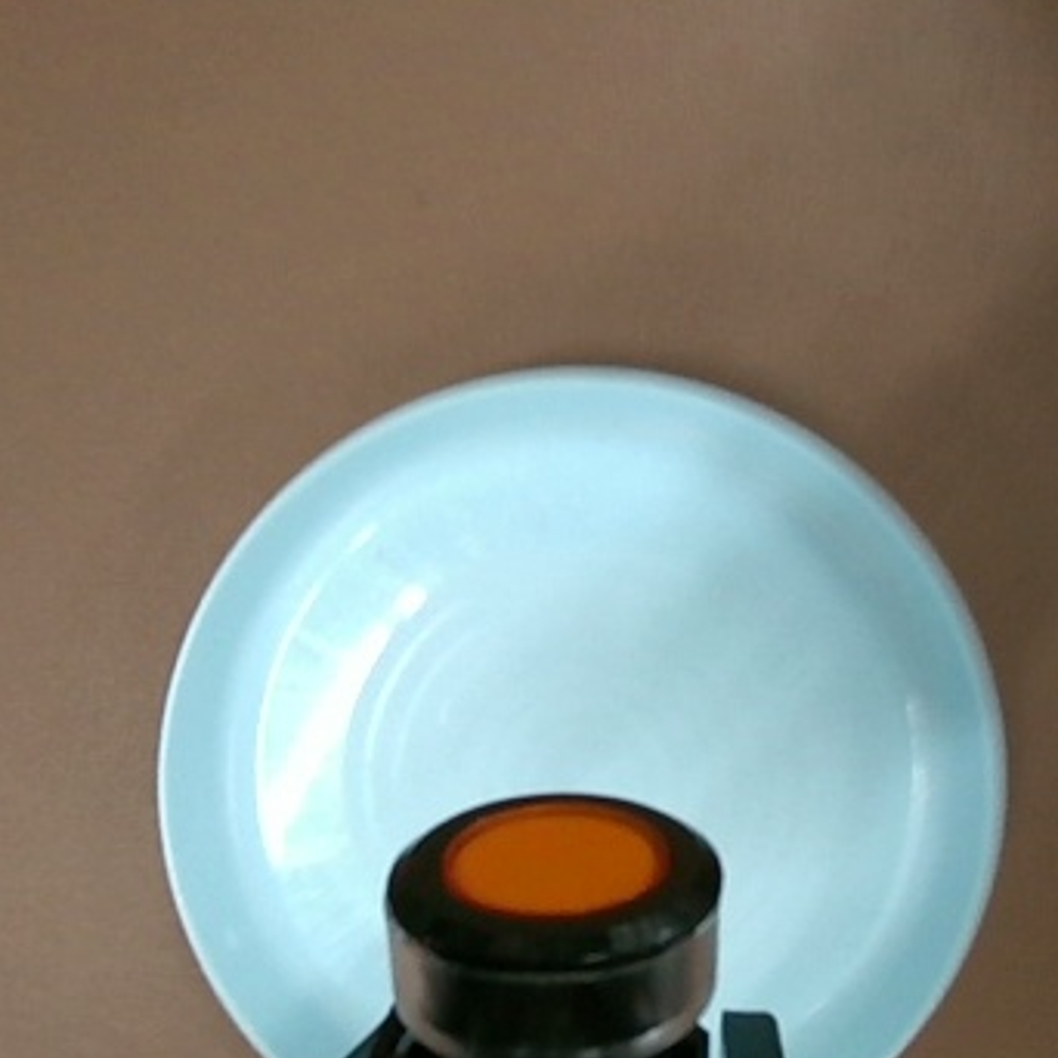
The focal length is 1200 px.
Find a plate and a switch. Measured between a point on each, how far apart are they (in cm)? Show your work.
Plate: at (576, 558), depth ≈ 26.6 cm
Switch: at (549, 911), depth ≈ 12.5 cm
Difference across the image ≈ 4.9 cm
Depth difference = 26.6 - 12.5 = 14.1 cm
Straight-line distance = sqrt(difference across the image^2 + depth difference^2) = sqrt(4.9^2 + 14.1^2) = 14.9 cm
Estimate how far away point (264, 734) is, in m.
0.271
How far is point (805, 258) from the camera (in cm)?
26.6
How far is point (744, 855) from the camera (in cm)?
27.7
